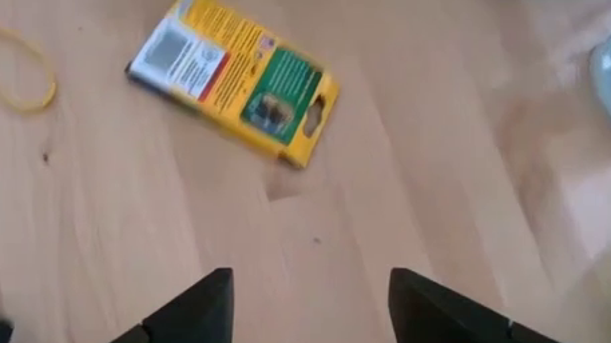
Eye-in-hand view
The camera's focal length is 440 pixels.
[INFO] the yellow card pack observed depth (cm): 25.4
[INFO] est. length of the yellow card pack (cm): 11.2
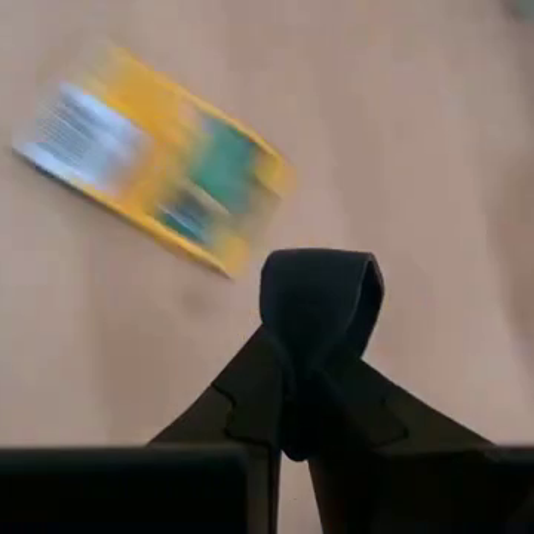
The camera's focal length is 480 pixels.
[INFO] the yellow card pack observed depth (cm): 23.3
